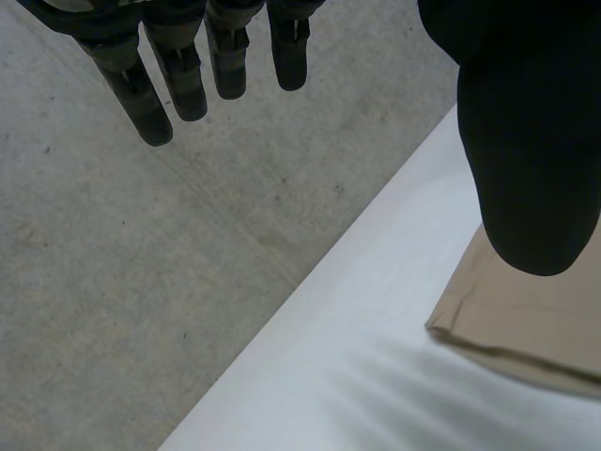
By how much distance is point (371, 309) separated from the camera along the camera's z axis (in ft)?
1.422

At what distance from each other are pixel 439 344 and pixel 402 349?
40 mm

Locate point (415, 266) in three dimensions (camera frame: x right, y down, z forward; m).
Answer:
(0.134, 0.044, 0.431)

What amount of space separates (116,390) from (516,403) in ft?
2.037

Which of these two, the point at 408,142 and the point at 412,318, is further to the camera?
the point at 408,142

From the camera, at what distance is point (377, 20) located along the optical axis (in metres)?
0.860

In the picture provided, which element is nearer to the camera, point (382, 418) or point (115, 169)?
point (382, 418)

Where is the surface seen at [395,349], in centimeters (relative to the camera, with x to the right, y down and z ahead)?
(8.8, 11.2, 34.2)

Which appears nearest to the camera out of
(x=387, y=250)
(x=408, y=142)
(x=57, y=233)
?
(x=387, y=250)

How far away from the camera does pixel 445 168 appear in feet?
1.978

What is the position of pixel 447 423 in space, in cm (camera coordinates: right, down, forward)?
(9.9, 13.2, 24.7)

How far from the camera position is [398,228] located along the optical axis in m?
0.557

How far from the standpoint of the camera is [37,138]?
24.15 inches

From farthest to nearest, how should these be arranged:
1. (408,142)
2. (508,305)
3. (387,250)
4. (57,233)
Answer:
(408,142), (57,233), (387,250), (508,305)

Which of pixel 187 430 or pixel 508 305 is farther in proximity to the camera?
pixel 187 430

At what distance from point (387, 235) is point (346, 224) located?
222mm

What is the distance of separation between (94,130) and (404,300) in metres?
0.592

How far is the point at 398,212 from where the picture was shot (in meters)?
0.613

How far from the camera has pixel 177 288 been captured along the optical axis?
66.9 cm

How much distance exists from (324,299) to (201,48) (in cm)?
53.7

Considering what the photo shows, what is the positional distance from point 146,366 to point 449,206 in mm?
562

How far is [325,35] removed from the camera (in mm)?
811

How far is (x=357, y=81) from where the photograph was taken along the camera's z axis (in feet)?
2.715
